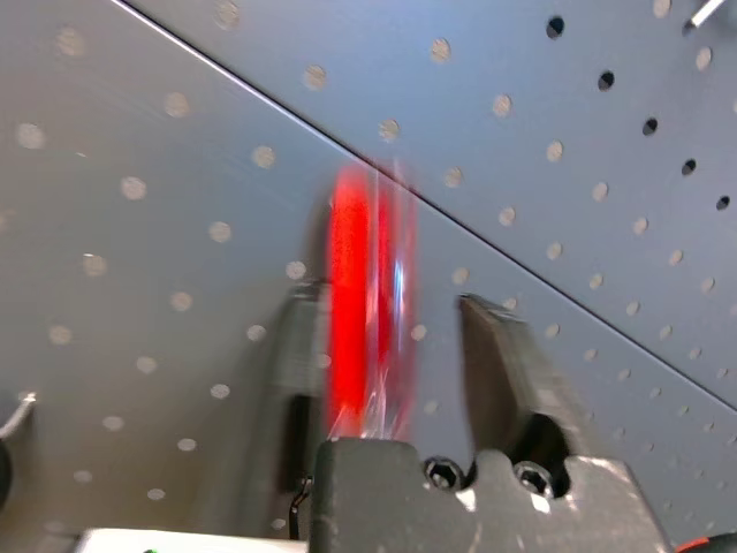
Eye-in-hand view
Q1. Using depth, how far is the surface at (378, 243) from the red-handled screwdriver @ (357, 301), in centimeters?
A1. Roughly 2.0 centimeters.

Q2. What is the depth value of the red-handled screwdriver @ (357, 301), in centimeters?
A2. Roughly 14.0 centimeters.

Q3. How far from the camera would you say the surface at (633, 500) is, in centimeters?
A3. Roughly 6.4 centimeters.

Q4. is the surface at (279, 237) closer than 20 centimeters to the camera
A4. Yes.

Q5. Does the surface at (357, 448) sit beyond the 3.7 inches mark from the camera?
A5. No.

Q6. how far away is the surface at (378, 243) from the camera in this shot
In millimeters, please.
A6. Roughly 144 millimeters.

